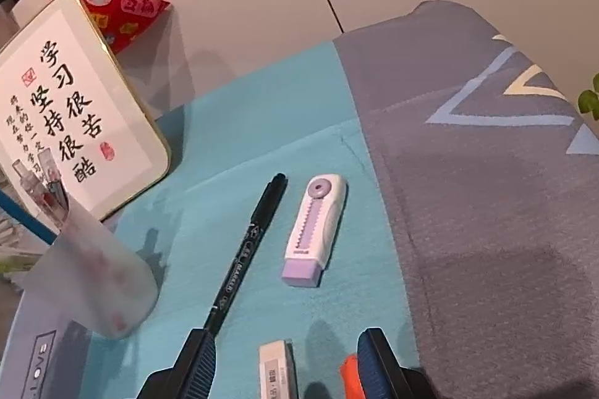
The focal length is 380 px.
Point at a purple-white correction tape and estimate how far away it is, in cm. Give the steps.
Position in the image: (313, 233)
Endpoints: (294, 224), (335, 236)
Apparent span = √((335 - 294)² + (236 - 224)²) = 43 px
Actual span ≈ 2.6 cm
Distance from the camera = focal length × actual span / apparent span = 380 × 2.6 / 43 = 23.0 cm
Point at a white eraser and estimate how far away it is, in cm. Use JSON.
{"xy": [279, 387], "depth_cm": 18.1}
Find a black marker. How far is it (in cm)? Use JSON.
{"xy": [268, 203], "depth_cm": 27.1}
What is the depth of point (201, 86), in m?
0.65
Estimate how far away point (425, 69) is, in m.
0.29
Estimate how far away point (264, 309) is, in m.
0.23
